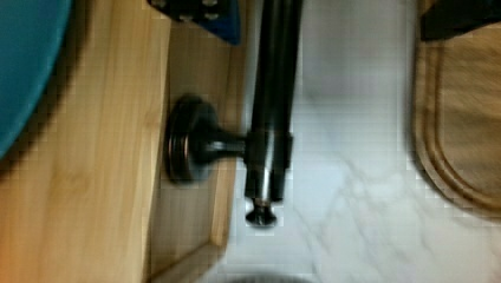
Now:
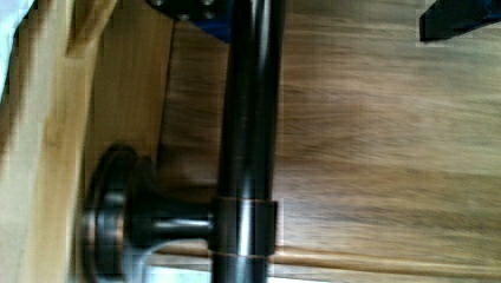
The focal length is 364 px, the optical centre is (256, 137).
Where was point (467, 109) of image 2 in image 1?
out of view
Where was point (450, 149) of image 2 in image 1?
out of view
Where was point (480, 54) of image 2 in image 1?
out of view
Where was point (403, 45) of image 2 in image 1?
out of view
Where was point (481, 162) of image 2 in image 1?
out of view
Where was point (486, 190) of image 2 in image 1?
out of view
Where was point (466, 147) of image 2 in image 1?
out of view
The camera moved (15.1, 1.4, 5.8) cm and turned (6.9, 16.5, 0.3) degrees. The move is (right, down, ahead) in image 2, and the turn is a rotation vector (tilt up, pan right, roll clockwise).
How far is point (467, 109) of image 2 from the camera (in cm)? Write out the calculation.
Same point in image 1: out of view, so can't triangulate
Depth by eye: about 21.2 cm
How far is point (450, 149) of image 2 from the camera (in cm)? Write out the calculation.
Same point in image 1: out of view, so can't triangulate
Depth by eye: about 20.8 cm
